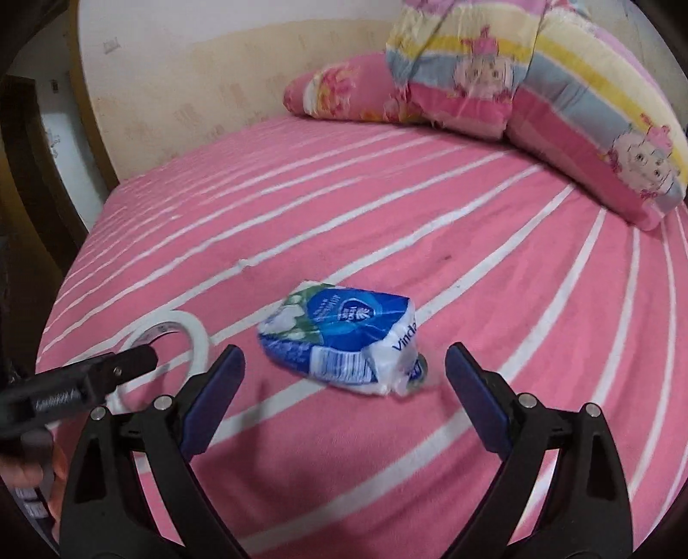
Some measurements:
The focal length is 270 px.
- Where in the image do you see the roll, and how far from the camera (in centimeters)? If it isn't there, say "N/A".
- (200, 340), 16.3 cm
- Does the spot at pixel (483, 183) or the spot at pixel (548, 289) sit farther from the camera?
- the spot at pixel (483, 183)
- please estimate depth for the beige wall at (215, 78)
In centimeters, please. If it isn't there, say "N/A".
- 93.2 cm
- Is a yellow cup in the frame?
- no
